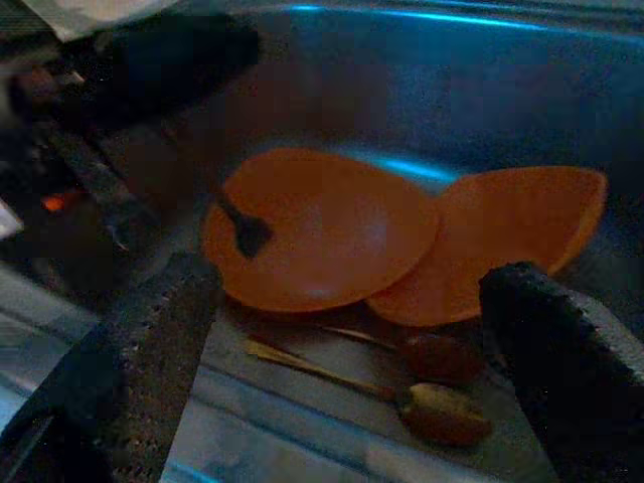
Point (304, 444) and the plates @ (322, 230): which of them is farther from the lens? The plates @ (322, 230).
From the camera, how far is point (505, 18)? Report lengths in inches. 12.9in.
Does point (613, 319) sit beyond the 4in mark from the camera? No.
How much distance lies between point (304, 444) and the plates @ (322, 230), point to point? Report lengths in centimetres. 28.2cm.
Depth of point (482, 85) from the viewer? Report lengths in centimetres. 35.5cm.
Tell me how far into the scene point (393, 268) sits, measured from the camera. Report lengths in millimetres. 353mm.
